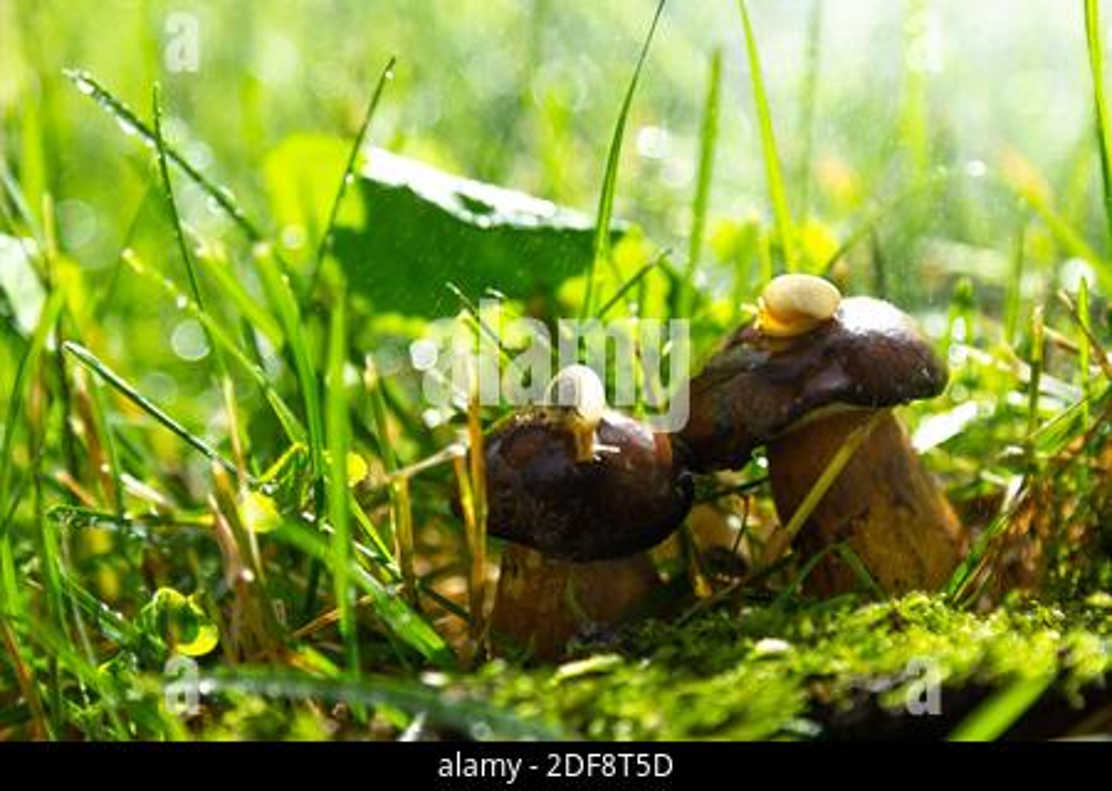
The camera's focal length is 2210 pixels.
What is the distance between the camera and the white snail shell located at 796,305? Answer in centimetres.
About 47.4 cm.
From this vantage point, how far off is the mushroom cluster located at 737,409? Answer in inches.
About 18.9 in.
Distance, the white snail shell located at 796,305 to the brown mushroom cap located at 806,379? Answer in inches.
About 0.6 in.
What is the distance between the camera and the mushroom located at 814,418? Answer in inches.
About 19.7 in.
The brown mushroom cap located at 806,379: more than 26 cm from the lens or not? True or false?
True.
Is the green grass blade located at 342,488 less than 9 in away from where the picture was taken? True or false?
False.
